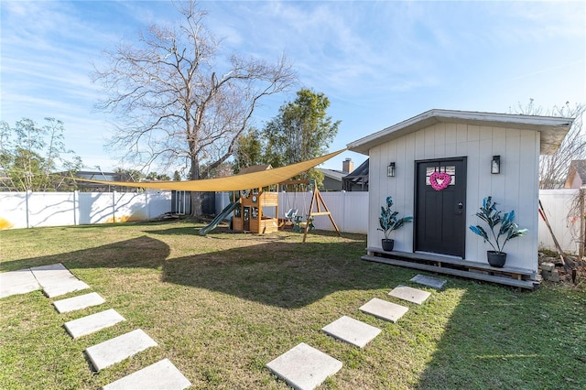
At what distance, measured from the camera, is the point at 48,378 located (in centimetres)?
186

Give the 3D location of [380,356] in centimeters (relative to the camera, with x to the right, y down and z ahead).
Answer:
(72, 132, 212)

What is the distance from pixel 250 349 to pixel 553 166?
44.2ft

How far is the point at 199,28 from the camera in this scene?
477 inches

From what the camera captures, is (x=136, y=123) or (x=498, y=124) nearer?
(x=498, y=124)

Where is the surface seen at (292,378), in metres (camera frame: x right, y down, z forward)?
(0.00, 1.30, 1.84)

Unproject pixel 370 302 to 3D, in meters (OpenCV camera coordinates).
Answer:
(0.95, 1.32, 3.19)

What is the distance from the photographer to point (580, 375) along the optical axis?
1.93 m

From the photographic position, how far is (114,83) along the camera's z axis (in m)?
11.2

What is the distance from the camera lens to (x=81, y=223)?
36.8 ft

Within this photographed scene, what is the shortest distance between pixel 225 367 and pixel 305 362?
2.01 feet

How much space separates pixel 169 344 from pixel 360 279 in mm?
2798

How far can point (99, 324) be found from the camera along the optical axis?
2.62 meters

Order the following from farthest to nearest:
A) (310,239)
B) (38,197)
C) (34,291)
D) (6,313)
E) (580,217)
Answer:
(38,197)
(310,239)
(580,217)
(34,291)
(6,313)

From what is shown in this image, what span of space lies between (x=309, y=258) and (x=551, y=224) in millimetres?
5390

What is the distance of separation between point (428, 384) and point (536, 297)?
276 cm

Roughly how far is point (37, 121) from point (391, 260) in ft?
58.8

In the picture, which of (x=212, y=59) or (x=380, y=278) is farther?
(x=212, y=59)

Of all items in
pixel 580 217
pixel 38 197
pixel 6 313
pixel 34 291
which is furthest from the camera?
pixel 38 197

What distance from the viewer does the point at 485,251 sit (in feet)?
13.7

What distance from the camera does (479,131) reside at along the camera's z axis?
14.0ft

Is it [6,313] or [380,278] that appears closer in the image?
[6,313]

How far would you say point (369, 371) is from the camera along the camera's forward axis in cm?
194
